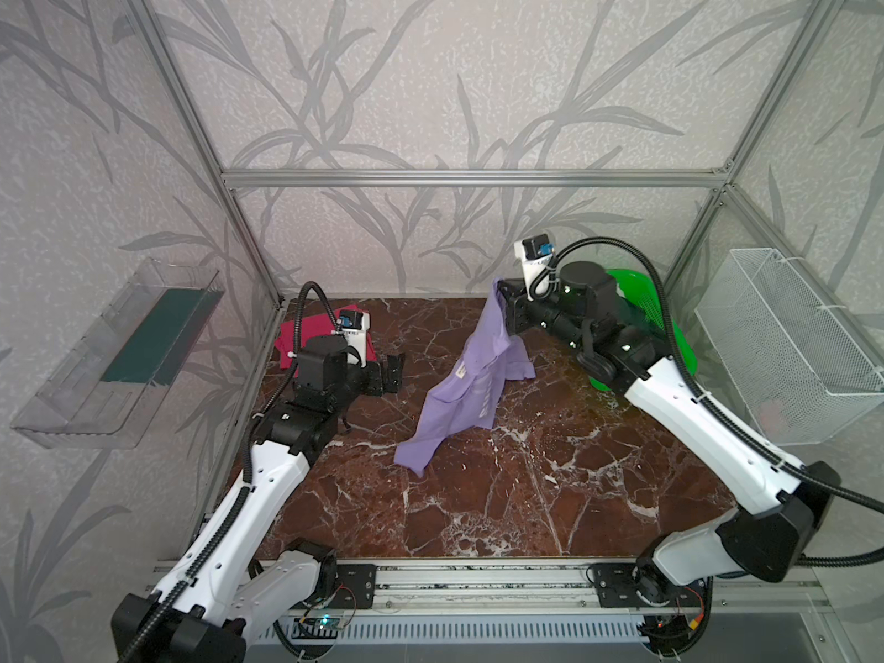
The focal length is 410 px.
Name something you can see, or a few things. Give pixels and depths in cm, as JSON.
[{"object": "aluminium horizontal frame bar", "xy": [227, 177], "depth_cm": 96.1}, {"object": "white wire mesh basket", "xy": [792, 385], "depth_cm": 79.1}]
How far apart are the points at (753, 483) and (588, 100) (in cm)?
78.8
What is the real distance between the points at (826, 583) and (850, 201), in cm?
69.6
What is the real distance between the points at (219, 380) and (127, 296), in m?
0.34
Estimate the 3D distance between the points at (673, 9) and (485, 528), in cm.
105.0
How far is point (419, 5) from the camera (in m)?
0.74
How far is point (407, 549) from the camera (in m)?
0.80
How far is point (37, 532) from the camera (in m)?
0.56
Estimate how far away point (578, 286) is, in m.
0.51
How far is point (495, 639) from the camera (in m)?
0.70
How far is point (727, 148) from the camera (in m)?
0.93
